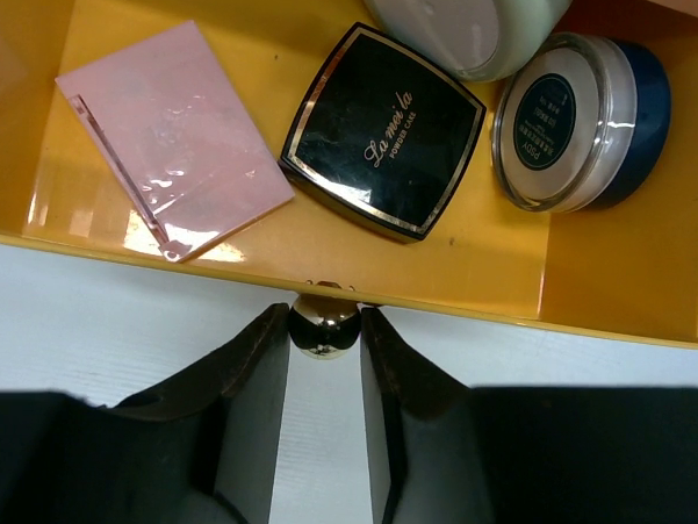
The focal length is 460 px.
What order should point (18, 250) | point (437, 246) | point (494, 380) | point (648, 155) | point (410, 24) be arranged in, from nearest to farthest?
point (648, 155)
point (410, 24)
point (437, 246)
point (18, 250)
point (494, 380)

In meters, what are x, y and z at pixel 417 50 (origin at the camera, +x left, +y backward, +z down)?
(-0.028, -0.185, -0.086)

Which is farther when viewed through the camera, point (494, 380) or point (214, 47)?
point (494, 380)

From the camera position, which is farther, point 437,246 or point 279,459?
point 279,459

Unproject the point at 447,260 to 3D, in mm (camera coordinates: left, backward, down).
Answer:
(-43, -198, 0)

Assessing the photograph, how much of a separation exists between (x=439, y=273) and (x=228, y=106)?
11.0cm

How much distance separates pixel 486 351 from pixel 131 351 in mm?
219

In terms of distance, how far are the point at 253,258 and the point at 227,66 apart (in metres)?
0.077

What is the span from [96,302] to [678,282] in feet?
0.873

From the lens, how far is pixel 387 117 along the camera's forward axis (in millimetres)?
181

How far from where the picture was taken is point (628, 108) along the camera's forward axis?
14.9 centimetres

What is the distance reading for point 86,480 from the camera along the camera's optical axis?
0.122 feet

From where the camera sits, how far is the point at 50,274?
24.3 cm

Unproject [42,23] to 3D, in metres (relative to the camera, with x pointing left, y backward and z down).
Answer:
(0.102, -0.148, -0.079)

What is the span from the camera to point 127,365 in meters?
0.250

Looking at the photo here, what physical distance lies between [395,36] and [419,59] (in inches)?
0.54

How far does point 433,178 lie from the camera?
0.601ft

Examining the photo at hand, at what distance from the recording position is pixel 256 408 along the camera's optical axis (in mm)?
90

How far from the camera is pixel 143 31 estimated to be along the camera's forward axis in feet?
0.564

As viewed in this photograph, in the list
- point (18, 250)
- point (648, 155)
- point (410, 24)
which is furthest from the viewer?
point (18, 250)

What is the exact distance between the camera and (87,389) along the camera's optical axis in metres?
0.245

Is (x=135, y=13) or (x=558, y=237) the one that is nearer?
(x=135, y=13)
